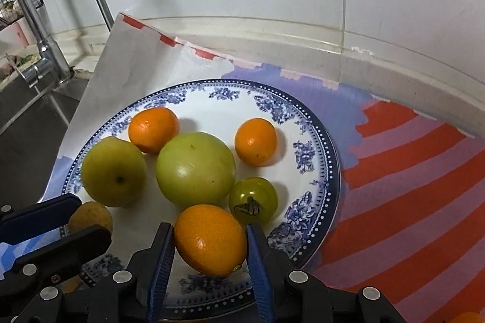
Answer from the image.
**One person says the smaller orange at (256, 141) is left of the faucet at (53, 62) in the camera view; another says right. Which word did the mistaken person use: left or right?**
Left

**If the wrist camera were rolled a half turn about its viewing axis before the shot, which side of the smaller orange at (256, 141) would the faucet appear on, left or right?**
Right

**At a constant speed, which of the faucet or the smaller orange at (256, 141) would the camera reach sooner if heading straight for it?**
The smaller orange

